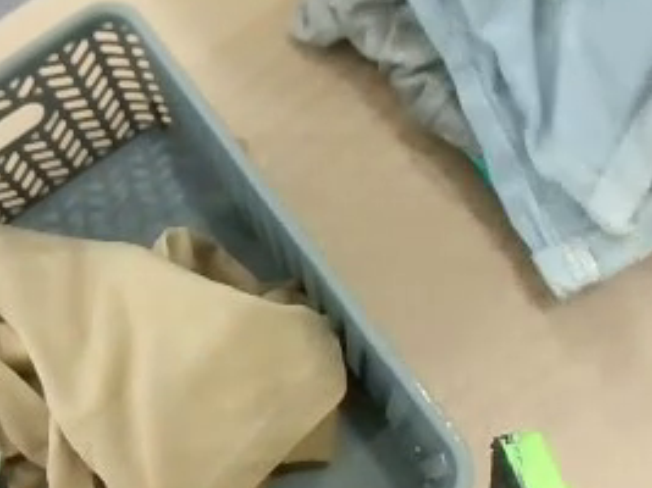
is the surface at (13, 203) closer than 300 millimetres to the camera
Nope
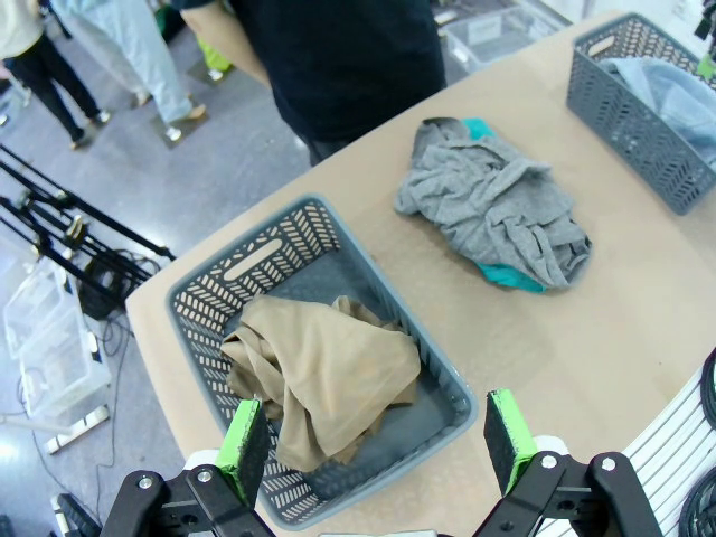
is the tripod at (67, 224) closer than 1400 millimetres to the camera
Yep
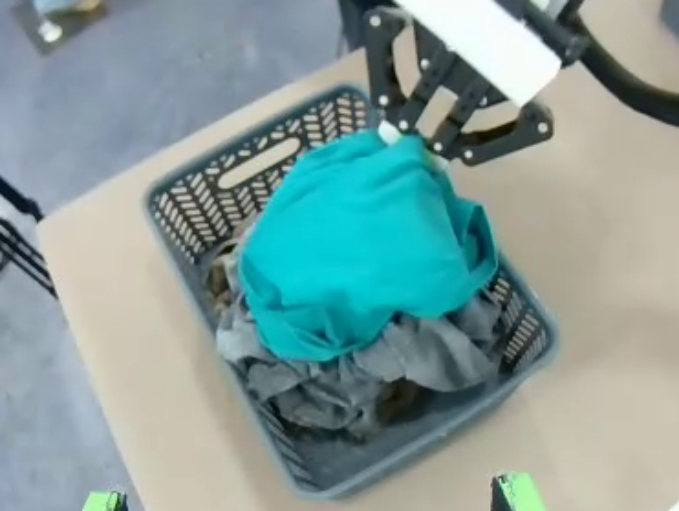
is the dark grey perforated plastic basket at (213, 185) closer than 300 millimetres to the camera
Nope
